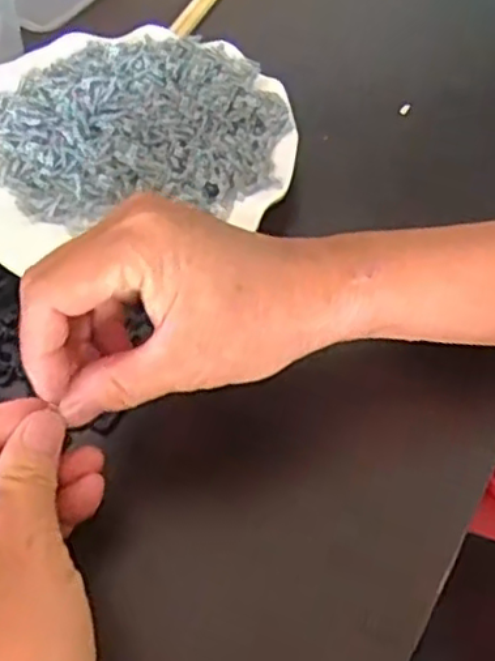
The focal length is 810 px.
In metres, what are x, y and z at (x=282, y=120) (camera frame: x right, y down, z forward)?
(0.019, -0.116, 0.435)

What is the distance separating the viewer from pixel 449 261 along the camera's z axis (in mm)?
319

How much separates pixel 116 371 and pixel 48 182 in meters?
0.17

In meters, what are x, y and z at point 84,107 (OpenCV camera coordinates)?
(-0.091, -0.125, 0.447)

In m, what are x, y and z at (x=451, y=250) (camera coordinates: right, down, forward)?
(0.083, -0.033, 0.323)

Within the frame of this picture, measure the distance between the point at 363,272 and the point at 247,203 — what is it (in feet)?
0.37

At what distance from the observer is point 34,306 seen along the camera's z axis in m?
0.29

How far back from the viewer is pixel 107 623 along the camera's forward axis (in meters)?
0.35

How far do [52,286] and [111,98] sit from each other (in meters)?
0.20

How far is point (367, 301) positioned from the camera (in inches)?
12.22

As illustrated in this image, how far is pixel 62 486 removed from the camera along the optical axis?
32.0 cm

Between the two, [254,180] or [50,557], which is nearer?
[50,557]

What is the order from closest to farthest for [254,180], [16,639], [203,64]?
1. [16,639]
2. [254,180]
3. [203,64]

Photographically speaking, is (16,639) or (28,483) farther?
(28,483)

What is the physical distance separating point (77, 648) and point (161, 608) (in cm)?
8.0

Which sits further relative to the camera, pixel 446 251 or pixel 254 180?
pixel 254 180

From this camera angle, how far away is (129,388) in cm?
31.0

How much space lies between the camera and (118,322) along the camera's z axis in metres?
0.34

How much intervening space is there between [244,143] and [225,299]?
158mm

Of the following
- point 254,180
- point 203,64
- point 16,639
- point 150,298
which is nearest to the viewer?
point 16,639

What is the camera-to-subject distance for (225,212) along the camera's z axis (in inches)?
16.14

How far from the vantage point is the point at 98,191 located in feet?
1.41

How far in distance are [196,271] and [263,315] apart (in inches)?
1.17
